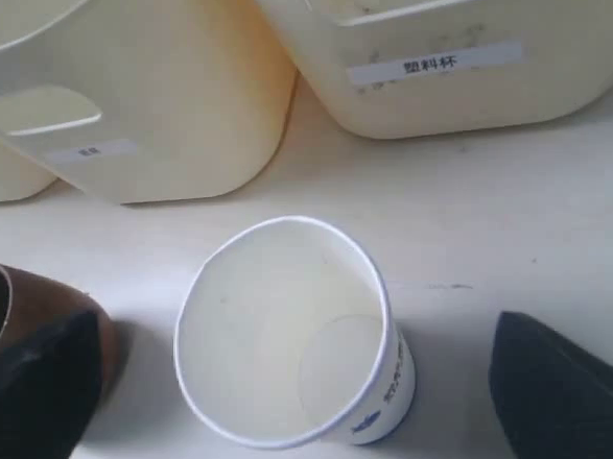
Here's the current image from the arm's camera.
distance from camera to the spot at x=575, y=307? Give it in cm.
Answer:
21.1
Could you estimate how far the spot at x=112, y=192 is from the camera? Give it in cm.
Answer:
32.5
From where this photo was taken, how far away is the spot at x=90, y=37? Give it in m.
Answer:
0.198
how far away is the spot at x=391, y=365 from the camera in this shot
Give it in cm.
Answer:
16.2
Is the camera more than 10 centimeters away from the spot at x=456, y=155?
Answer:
Yes
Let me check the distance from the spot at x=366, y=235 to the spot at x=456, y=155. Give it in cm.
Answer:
6.2
